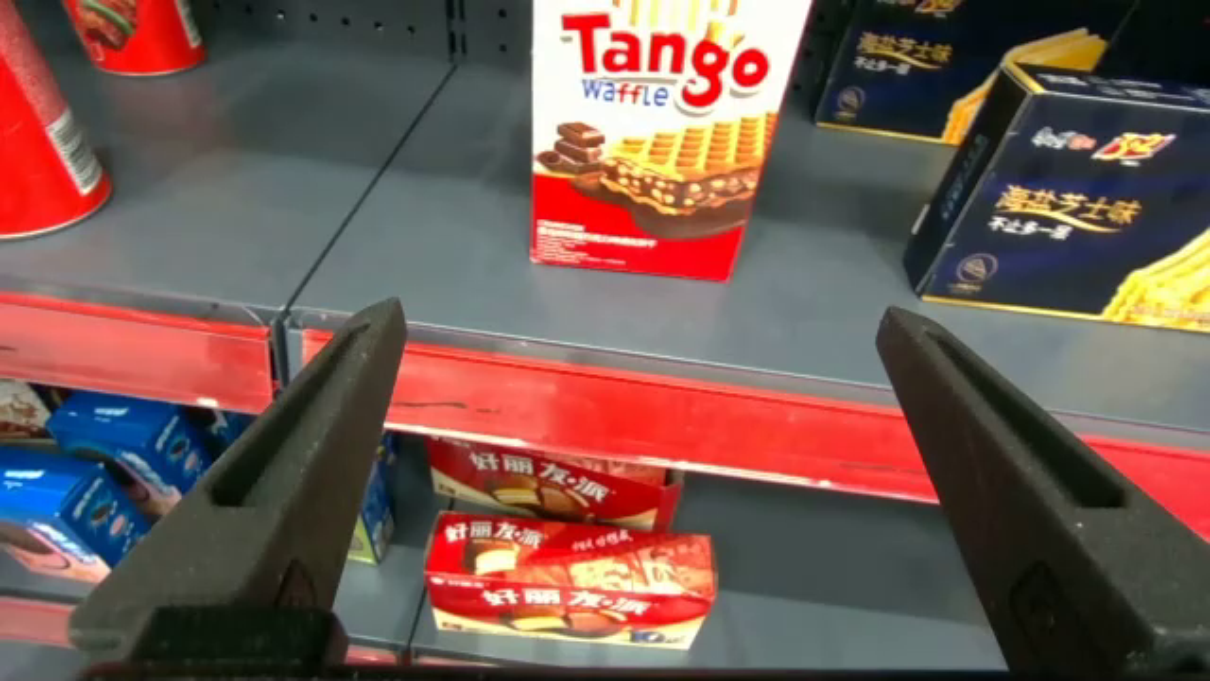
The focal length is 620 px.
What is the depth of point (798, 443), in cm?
25.8
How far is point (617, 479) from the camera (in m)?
0.560
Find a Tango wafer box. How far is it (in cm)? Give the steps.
Location: (651, 131)
Edges: (533, 138), (773, 141)
Size in the image = sqrt((773 - 533)**2 + (141 - 138)**2) = 240 px
Real size ~ 9.7 cm
Distance = focal length * real size / size in the image = 620 * 9.7 / 240 = 25.1 cm
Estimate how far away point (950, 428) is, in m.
0.099
